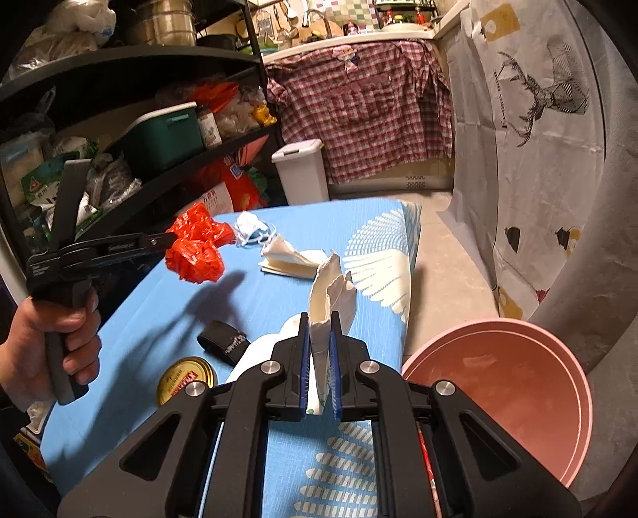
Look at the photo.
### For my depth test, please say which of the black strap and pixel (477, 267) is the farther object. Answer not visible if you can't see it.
pixel (477, 267)

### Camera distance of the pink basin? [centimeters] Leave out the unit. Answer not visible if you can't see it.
23.4

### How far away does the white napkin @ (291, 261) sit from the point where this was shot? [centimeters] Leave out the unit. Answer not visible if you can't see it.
30.7

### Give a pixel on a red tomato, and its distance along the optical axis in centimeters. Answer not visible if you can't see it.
not visible

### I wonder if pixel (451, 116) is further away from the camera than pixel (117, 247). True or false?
True.

